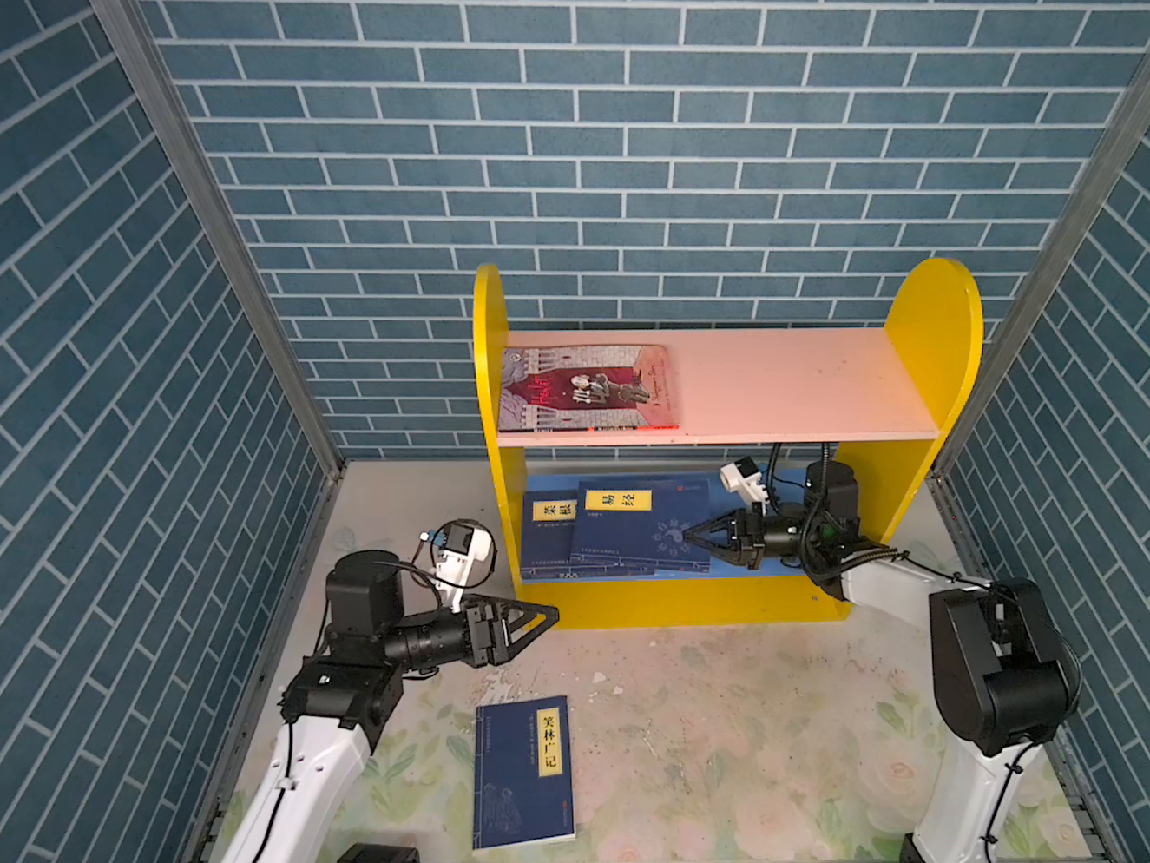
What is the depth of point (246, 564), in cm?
99.7
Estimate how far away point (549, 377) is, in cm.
75.1
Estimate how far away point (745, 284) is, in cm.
100.1
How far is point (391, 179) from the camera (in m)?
0.888
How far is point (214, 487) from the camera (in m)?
0.919
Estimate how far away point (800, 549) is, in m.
0.794
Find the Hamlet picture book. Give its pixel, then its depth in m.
(564, 388), 0.738 m
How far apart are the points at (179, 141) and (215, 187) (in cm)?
6.7
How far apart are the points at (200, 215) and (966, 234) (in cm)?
110.0
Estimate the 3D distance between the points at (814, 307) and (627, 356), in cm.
43.1
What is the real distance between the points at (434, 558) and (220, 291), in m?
0.624
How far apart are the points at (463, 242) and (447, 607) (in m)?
0.588
